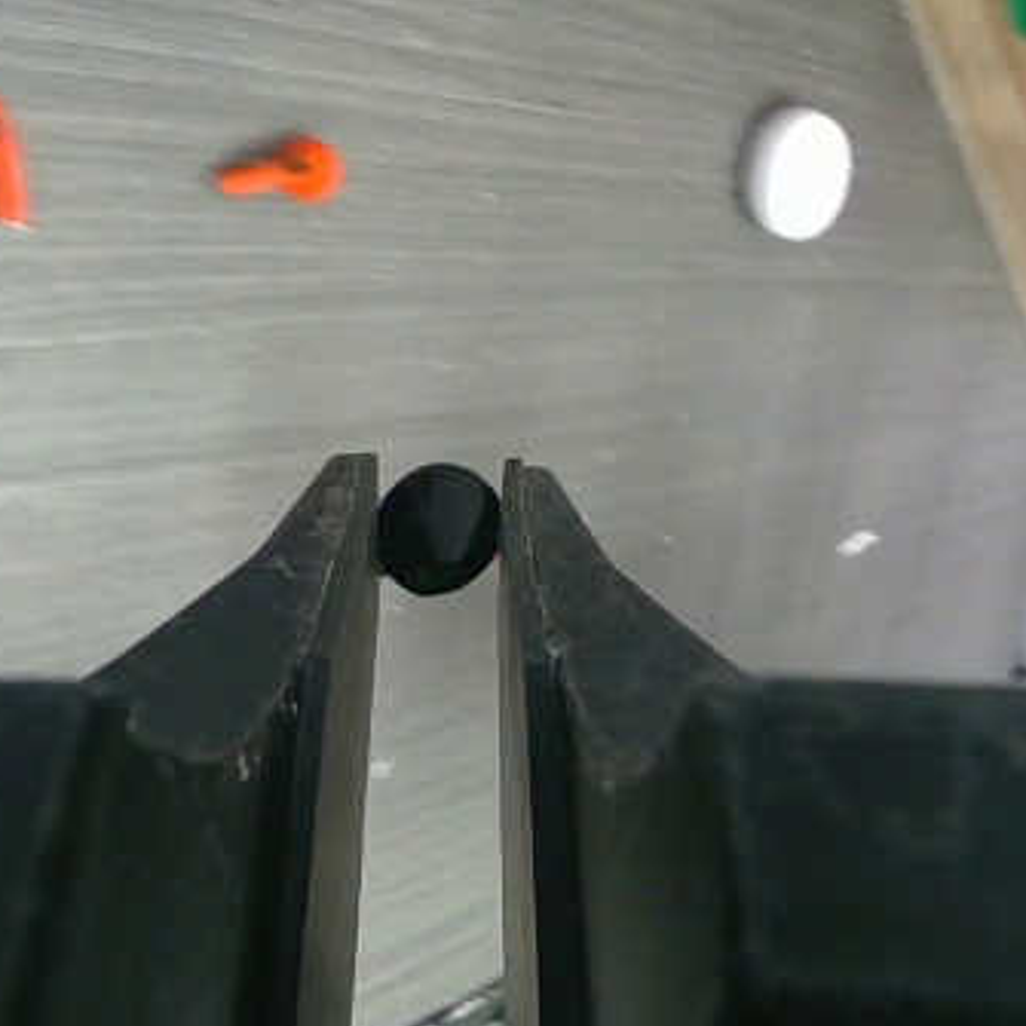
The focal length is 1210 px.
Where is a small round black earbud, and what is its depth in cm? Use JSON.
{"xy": [445, 528], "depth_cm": 14.2}
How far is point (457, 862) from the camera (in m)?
0.432
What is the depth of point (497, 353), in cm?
38.3
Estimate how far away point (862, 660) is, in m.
0.635
